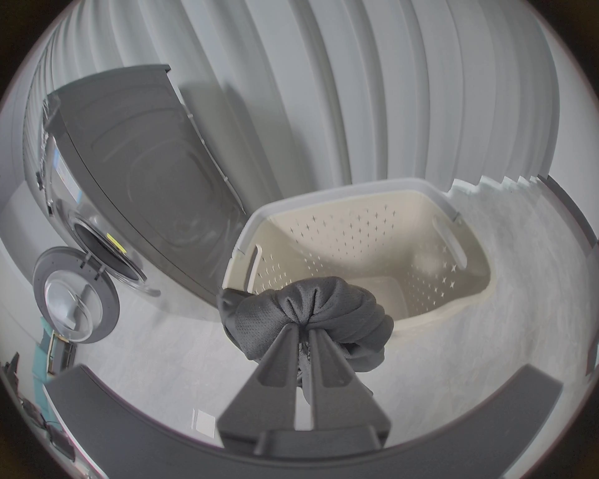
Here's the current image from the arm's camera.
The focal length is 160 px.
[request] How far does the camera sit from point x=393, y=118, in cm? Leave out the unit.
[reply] 50.2
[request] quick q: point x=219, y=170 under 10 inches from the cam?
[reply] no
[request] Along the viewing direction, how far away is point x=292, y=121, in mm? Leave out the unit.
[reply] 575
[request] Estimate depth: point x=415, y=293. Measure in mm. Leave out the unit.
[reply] 367
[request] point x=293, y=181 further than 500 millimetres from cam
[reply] yes
